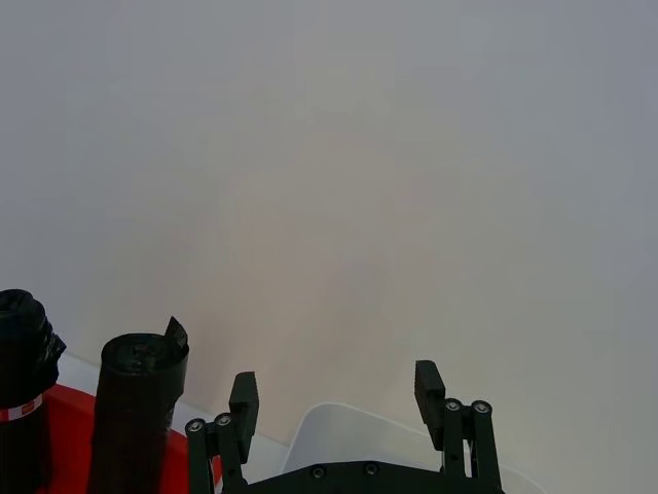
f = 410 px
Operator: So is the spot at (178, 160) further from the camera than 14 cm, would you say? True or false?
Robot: True.
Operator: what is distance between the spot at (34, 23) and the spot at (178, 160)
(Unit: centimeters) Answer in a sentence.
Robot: Going straight from the spot at (34, 23) to the spot at (178, 160) covers 15.5 cm.
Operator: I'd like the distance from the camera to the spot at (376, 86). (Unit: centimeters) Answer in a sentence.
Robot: The spot at (376, 86) lies at roughly 28.0 cm from the camera.
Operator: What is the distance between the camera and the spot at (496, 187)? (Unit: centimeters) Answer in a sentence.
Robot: Along the camera's viewing axis, the spot at (496, 187) is 28.4 cm out.
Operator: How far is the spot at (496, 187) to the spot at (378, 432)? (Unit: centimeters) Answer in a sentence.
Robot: Going straight from the spot at (496, 187) to the spot at (378, 432) covers 20.3 cm.
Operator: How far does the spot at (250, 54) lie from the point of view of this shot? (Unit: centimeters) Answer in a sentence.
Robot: Measured from the camera, the spot at (250, 54) is 29.2 cm away.
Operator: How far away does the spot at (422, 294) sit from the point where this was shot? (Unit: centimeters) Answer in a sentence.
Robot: Seen from the camera, the spot at (422, 294) lies at a depth of 32.2 cm.
